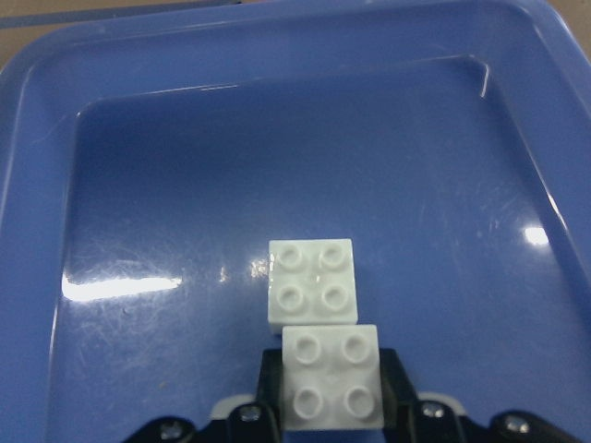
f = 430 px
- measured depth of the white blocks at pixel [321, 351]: 0.14m.
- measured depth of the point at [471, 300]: 0.17m.
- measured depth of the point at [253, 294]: 0.18m.
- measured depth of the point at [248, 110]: 0.22m.
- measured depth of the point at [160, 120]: 0.22m.
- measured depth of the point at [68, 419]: 0.16m.
